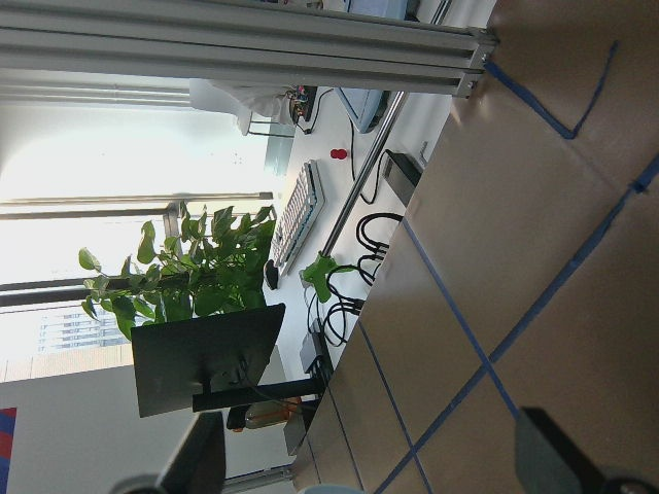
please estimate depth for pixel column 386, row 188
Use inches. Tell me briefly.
Looks like 33.0 inches.

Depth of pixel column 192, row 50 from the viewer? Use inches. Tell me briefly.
I'd say 15.4 inches.

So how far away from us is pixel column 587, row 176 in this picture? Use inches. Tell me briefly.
15.7 inches or so.

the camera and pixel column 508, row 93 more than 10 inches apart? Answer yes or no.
yes

